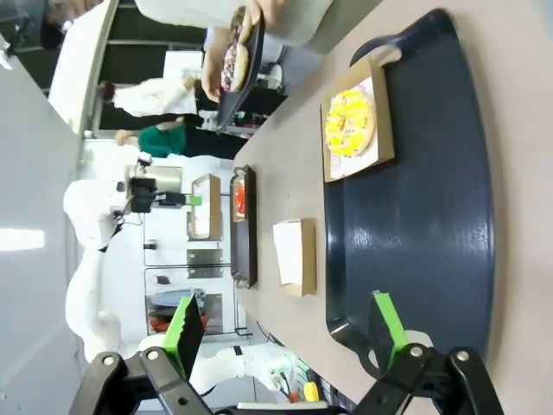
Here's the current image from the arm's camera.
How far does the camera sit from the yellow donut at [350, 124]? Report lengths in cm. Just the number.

38.8

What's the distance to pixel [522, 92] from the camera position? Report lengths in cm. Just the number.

19.4

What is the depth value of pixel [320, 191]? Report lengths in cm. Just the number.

55.0

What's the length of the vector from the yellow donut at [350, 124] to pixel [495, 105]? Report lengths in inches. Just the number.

7.7

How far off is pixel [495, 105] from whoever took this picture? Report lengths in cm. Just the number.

22.3

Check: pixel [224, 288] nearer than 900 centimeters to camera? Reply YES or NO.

YES.

